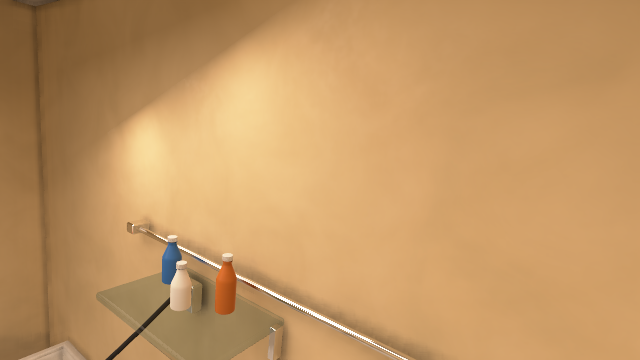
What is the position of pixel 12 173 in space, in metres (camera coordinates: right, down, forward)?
(-1.960, -0.041, 2.273)

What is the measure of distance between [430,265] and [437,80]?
45.4 centimetres

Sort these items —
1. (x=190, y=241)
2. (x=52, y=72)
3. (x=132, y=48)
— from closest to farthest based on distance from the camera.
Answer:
(x=190, y=241) → (x=132, y=48) → (x=52, y=72)

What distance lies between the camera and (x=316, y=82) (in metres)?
1.048

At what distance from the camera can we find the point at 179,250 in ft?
4.475

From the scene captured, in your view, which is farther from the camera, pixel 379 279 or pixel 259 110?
pixel 259 110

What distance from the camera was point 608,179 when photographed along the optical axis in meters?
0.680

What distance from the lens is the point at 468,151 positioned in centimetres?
82.1

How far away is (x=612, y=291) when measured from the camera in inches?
27.23

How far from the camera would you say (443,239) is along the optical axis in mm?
873

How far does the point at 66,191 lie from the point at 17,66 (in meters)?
0.826

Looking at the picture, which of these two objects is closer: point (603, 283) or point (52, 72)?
point (603, 283)

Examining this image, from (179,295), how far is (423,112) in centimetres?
94.7

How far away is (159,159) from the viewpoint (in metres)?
1.567

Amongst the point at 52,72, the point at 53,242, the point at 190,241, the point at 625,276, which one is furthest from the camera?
the point at 53,242

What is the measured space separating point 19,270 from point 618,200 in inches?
124.40

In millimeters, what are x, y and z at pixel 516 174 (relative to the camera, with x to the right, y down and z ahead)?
(423, -12, 769)

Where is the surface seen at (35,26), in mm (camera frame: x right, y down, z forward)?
(-1780, -960, 2231)

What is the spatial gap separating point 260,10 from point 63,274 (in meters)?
2.252

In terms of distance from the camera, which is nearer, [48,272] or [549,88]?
[549,88]

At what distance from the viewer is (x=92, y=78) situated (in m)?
1.863

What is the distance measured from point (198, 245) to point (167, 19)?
92.4 centimetres

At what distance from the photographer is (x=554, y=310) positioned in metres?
0.751
